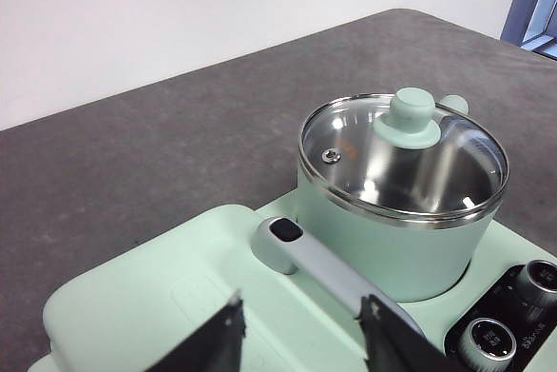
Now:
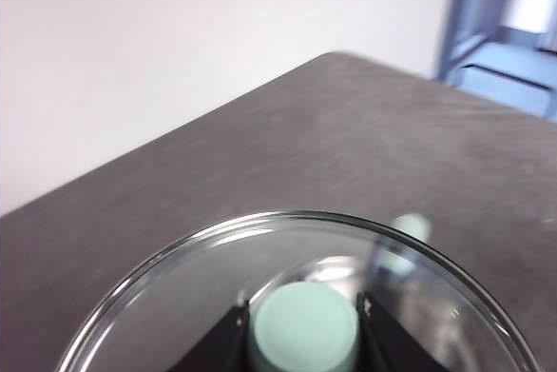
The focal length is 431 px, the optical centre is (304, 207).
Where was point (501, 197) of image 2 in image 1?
[543, 129]
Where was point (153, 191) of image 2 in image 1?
[231, 93]
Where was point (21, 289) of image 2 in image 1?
[124, 145]
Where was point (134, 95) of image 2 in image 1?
[223, 13]
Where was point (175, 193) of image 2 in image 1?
[249, 97]
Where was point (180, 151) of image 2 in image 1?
[255, 68]
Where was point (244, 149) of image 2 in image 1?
[310, 72]
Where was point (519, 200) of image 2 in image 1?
out of view
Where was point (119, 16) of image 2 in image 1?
out of view
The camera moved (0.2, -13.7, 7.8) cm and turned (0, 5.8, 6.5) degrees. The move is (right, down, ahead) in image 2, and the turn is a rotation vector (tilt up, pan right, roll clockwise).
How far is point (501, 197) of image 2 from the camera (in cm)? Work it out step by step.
Match in image 1: (543, 129)
Lens distortion: small
With the camera's turn undone = (543, 129) rotated by (0, -5.8, -6.5) degrees = (479, 110)
Shift in y = 110 − 197 = -87 px
Pixels from centre = 110 − 207 = -97 px
Depth = (focal length × move down − pixels from centre × move ahead) ÷ shift = (431 × (-13.7) − (-97) × 7.8) ÷ (-87) = (-5904.7 − (-756.6)) ÷ (-87) = -5148.1 ÷ (-87) = 59.2 cm
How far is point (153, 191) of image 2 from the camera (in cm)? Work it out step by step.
Match in image 1: (231, 93)
Lens distortion: small
With the camera's turn undone = (231, 93) rotated by (0, -5.8, -6.5) degrees = (172, 102)
Shift in y = 102 − 191 = -89 px
Pixels from centre = 102 − 207 = -105 px
Depth = (focal length × move down − pixels from centre × move ahead) ÷ shift = (431 × (-13.7) − (-105) × 7.8) ÷ (-89) = (-5904.7 − (-819)) ÷ (-89) = -5085.7 ÷ (-89) = 57.1 cm
